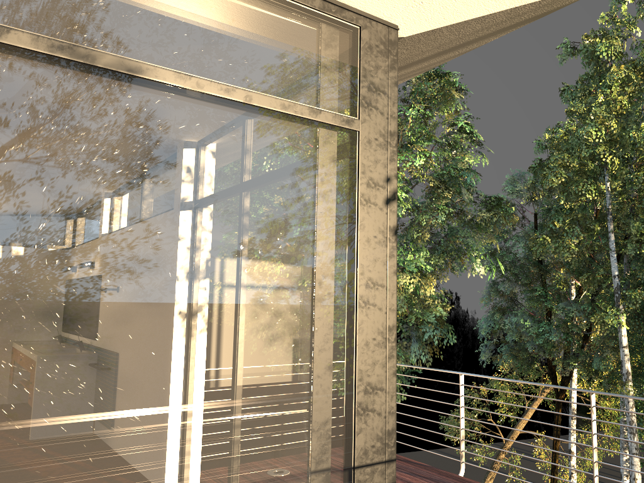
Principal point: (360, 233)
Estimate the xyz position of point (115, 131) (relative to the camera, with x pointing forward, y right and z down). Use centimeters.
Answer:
(167, -74, -31)

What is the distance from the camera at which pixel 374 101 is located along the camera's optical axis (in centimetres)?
230

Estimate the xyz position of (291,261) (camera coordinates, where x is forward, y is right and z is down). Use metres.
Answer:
(2.00, -0.25, 0.10)

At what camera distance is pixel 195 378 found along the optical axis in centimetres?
175

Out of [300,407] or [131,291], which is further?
[300,407]

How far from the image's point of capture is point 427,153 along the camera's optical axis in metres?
9.83

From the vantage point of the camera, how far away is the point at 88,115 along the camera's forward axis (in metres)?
1.63

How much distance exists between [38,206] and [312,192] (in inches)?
35.5

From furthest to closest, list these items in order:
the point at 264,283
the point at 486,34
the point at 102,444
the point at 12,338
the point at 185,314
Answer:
the point at 486,34
the point at 264,283
the point at 185,314
the point at 102,444
the point at 12,338

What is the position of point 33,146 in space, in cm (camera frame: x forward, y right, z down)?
(154, -91, -24)

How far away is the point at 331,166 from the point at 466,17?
95 cm

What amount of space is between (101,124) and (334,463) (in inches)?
55.0

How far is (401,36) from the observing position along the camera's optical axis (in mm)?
2531

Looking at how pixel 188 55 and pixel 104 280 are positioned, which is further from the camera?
pixel 188 55

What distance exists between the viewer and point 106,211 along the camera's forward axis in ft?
5.38

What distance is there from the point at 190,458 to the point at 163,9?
56.2 inches

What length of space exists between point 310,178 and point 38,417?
1139mm

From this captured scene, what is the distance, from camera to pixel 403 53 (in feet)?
9.14

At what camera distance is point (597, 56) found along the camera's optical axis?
14.6 m

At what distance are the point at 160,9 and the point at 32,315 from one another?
3.35ft

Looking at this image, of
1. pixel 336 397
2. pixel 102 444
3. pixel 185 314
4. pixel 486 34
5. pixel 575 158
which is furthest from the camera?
pixel 575 158

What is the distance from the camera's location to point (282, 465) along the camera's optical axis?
1901mm

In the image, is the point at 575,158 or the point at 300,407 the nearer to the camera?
the point at 300,407
